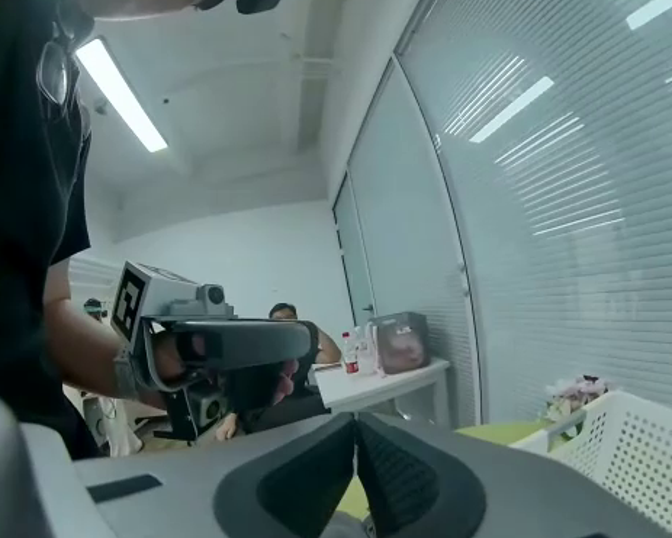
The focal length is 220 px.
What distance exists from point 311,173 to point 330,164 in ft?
1.772

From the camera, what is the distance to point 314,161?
123.94 inches

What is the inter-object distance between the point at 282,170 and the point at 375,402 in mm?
3114

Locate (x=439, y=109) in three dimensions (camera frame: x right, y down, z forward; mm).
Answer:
(406, -681, 777)

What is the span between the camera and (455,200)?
2.625 ft

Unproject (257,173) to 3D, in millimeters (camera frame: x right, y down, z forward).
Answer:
(-1095, -1354, 2971)

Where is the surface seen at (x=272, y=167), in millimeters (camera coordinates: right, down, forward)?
(-905, -1448, 3017)

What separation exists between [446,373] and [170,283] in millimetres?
1110

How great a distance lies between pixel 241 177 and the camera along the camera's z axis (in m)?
2.922

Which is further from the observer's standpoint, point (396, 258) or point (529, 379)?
point (396, 258)

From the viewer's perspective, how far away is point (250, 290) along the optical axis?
2625 millimetres

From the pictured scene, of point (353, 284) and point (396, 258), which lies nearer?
point (396, 258)

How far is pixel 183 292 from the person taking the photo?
7.42 inches

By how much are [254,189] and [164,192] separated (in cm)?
132.2

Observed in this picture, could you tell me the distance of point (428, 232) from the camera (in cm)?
99.6

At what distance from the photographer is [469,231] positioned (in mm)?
747

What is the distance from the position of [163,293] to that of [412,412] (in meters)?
1.634

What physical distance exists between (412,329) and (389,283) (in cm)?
58.1

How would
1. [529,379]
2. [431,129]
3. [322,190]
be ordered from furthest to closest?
[322,190] > [431,129] > [529,379]

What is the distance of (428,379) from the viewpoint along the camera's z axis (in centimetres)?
86.4

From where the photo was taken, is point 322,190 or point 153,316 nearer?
point 153,316

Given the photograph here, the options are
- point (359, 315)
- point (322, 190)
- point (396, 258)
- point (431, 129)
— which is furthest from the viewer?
point (322, 190)

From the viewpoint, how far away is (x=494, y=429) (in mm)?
406
